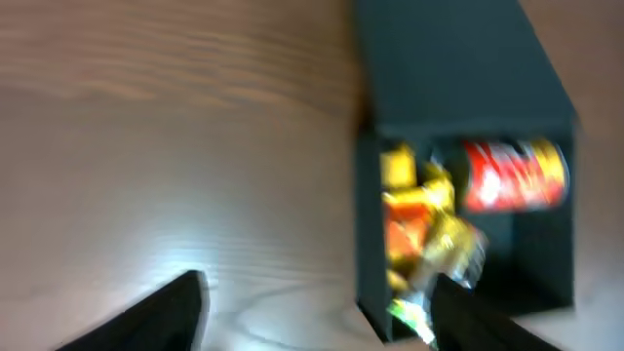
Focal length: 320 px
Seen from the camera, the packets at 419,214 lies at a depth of 307 millimeters.
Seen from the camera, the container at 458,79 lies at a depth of 285 millimeters.
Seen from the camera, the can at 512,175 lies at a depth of 295 millimeters.
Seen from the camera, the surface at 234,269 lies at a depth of 323 millimeters.
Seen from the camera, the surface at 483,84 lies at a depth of 287 millimeters.
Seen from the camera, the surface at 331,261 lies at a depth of 341 millimeters.
